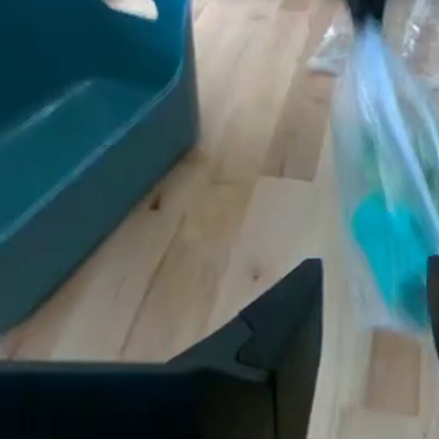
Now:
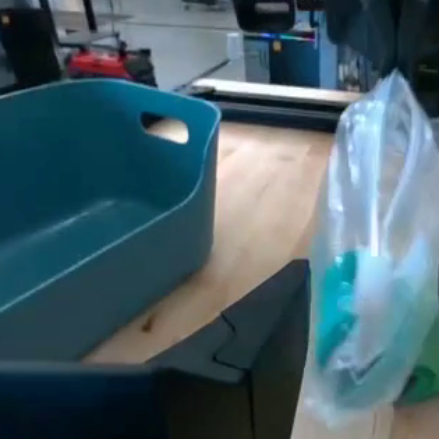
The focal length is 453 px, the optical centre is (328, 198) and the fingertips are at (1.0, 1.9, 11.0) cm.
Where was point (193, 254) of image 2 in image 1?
[183, 135]
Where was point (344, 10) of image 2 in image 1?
out of view
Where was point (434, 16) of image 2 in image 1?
out of view
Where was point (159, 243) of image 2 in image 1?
[153, 132]
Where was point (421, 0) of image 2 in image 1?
out of view
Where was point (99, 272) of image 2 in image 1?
[105, 169]
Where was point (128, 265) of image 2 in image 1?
[129, 157]
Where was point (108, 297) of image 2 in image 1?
[116, 188]
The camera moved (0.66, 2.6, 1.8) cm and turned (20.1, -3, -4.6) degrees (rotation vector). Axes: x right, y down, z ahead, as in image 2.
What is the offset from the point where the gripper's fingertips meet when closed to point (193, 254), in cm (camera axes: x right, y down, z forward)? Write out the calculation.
In image 1: (183, 135)
Lens distortion: small
Corrected for the turn = (183, 135) rotated by (-20.1, 3, 4.6) degrees = (207, 285)
Parallax in y = 285 - 254 = 31 px
Pixels from centre = 285 - 198 = 87 px
Depth = (focal length * move down - pixels from centre * move ahead) / parallax = (453 * 2.6 - 87 * 1.8) / 31 = (1177.8 - 156.6) / 31 = 1021.2 / 31 = 32.9 cm
Right of the camera = (x - centre x) * depth / focal length = (193 - 328) * 32.9 / 453 = -9.8 cm
Down from the camera = (y - centre y) * depth / focal length = (254 - 198) * 32.9 / 453 = 4.1 cm
Offset = (right, down, depth) - fingertips = (-9.8, 4.1, 32.9) - (1.0, 1.9, 11.0) = (-10.8, 2.2, 21.9) cm
Is that point where the fingertips would close? no
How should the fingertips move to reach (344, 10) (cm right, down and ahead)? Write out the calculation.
In image 1: out of view, so can't triangulate
Depth by eye ≈ 24.1 cm
Right of the camera = (x - centre x) * depth / focal length = (344 - 328) * 24.1 / 453 = 0.9 cm
Down from the camera = (y - centre y) * depth / focal length = (10 - 198) * 24.1 / 453 = -10.0 cm
Offset = (right, down, depth) - fingertips = (0.9, -10.0, 24.1) - (1.0, 1.9, 11.0) = (-0.1, -11.9, 13.1) cm
Is that point where the fingertips would close? no
